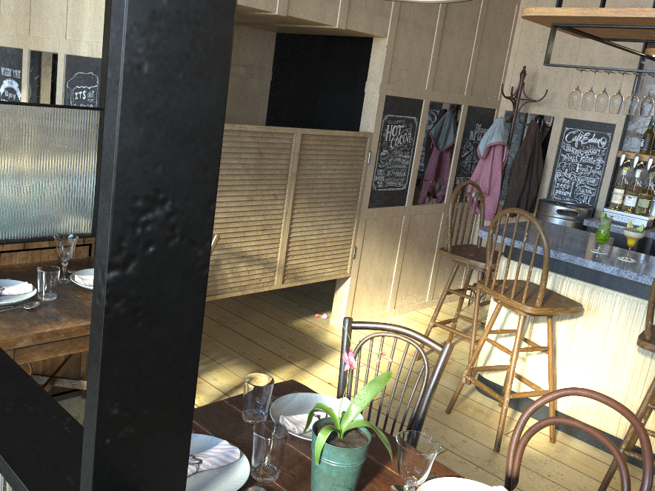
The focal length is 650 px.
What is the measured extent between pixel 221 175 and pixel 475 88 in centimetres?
249

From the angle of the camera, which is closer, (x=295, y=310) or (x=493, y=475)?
(x=493, y=475)

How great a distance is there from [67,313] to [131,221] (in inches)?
89.4

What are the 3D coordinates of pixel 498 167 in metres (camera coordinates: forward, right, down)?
(5.07, 1.29, -0.59)

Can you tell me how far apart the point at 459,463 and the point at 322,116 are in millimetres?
3640

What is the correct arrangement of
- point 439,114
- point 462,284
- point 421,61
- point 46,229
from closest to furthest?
point 46,229
point 421,61
point 439,114
point 462,284

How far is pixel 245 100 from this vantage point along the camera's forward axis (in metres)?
4.81

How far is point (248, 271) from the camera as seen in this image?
384 centimetres

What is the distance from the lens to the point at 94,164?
296 cm

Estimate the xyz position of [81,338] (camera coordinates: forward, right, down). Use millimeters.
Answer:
(2286, -877, 335)

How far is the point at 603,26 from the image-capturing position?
11.4ft

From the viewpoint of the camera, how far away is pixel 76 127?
2848mm

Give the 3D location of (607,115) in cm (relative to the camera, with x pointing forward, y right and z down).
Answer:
(489, 203, -95)

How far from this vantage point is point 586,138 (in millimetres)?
5018

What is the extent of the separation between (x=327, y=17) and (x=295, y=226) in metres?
1.25

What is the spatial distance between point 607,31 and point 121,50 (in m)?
3.99

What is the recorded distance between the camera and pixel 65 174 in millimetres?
2869

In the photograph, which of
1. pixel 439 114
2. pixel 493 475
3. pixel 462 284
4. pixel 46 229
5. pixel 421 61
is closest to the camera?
pixel 46 229

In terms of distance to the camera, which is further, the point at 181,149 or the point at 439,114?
the point at 439,114

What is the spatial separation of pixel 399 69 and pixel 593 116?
160cm

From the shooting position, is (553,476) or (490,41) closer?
(553,476)

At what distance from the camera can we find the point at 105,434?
0.27 metres

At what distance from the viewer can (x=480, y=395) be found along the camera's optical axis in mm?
3952
